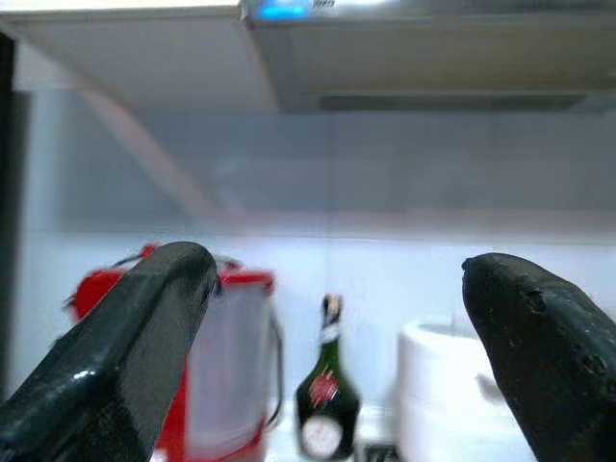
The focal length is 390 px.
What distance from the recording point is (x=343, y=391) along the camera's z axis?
0.57m

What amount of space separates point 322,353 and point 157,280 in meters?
0.54

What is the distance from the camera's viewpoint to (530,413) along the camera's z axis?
0.07 meters

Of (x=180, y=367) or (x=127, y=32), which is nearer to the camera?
(x=180, y=367)

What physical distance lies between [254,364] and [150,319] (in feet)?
1.61

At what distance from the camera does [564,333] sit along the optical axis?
6.5 cm

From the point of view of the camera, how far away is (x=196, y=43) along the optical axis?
0.48 metres

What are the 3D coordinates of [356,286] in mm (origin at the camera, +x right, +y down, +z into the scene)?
(85, 103, 661)

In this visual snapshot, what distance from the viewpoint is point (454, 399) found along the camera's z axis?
1.371ft

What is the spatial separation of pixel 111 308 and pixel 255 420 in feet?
1.73

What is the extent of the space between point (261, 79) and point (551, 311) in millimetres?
572

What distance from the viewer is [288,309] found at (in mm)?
668

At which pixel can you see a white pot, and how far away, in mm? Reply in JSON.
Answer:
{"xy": [443, 386], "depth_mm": 429}

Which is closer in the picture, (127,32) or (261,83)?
(127,32)

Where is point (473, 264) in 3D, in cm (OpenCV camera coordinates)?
(4.2, 1.0, 9.7)

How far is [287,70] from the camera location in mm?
546

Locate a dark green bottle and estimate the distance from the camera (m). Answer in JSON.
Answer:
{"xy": [327, 405], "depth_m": 0.554}

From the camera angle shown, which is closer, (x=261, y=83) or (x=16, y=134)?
(x=261, y=83)

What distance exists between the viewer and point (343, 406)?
0.56m
